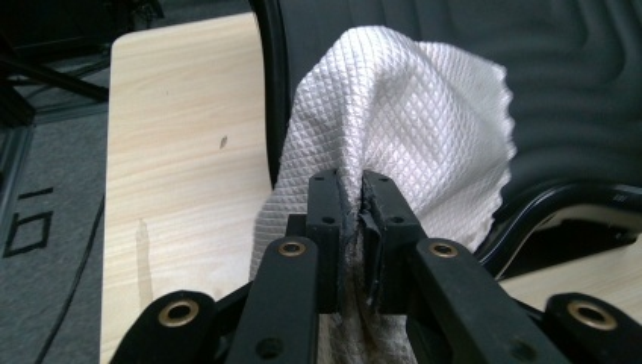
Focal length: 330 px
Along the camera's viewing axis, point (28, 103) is 1153 millimetres out.
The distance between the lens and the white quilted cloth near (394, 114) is 129 millimetres.
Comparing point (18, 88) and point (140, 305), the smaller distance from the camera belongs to point (140, 305).
